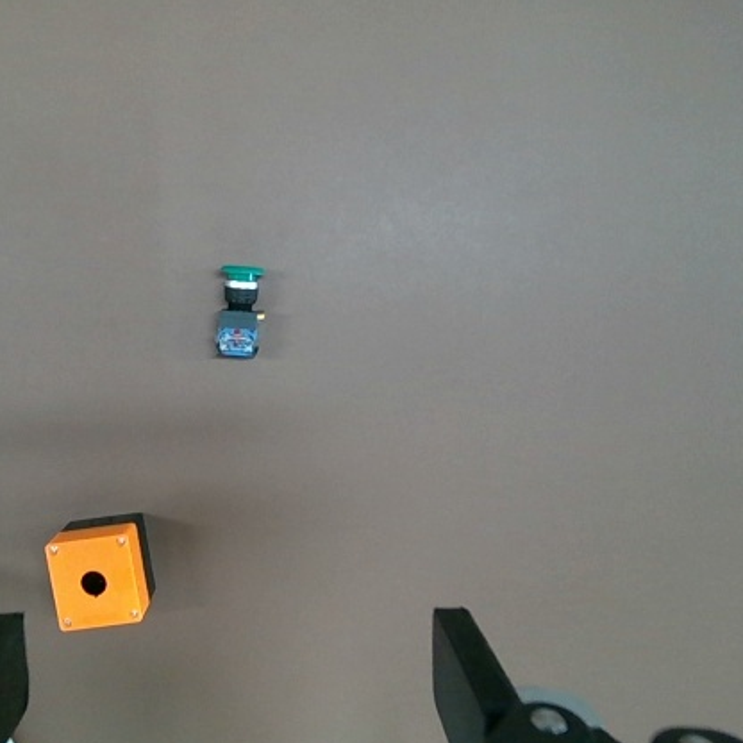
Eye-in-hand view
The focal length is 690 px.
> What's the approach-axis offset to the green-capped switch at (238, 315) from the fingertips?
It's 17.3 in.
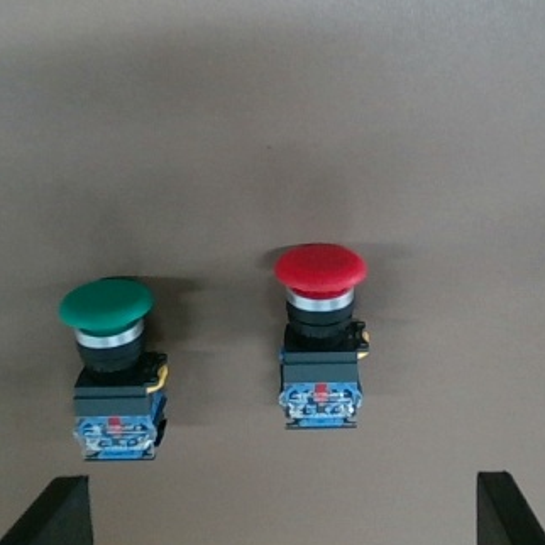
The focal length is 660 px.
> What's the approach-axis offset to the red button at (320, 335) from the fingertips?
It's 4.7 in.
